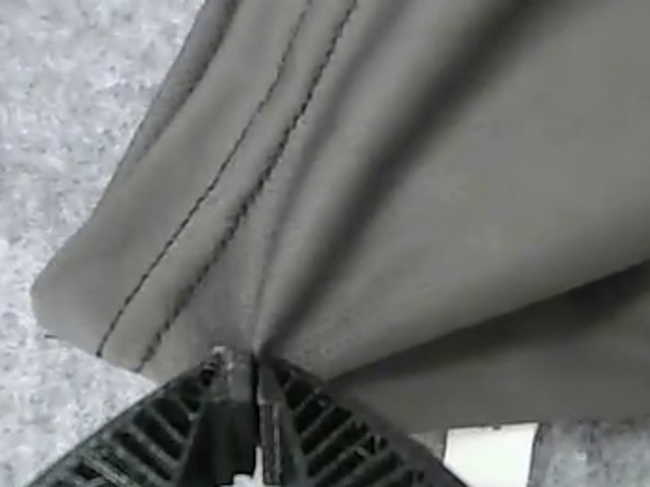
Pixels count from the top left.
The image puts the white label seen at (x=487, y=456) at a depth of 14.7 cm.
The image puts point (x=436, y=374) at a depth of 13.9 cm.
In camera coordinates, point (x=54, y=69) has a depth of 15.2 cm.
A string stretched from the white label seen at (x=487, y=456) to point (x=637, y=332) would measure 3.3 cm.
